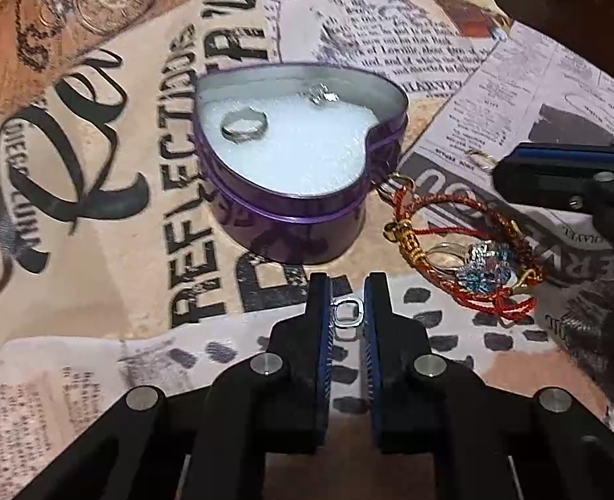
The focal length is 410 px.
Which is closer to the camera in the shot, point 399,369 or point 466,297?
point 399,369

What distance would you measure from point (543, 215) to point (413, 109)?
3.81 inches

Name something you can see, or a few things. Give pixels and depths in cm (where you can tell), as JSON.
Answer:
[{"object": "silver band ring", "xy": [245, 124]}, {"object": "red cord bracelet", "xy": [456, 248]}, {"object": "printed newspaper-pattern cloth", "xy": [87, 129], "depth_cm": 21.5}, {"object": "stone ring", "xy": [321, 94]}, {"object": "purple heart-shaped tin", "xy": [284, 208], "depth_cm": 13.5}, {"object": "small silver ring", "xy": [348, 312]}]

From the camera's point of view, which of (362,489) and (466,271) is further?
(466,271)

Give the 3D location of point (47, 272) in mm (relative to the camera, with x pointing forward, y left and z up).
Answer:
(169, 128, -16)

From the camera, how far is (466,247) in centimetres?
16.5

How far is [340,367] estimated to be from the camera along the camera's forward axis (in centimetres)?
13.1

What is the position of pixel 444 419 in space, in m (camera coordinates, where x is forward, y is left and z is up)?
(0.069, -0.025, -0.033)

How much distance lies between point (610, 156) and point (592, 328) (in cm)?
7.0

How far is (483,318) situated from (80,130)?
0.780ft

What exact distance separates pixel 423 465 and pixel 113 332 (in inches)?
4.59

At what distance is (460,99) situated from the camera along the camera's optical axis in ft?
0.742

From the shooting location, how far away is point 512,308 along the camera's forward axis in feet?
0.470

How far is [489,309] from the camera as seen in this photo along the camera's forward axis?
0.142 metres

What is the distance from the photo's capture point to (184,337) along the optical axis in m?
0.137

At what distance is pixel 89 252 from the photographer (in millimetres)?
169

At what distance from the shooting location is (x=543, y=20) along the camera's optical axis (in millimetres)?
1525
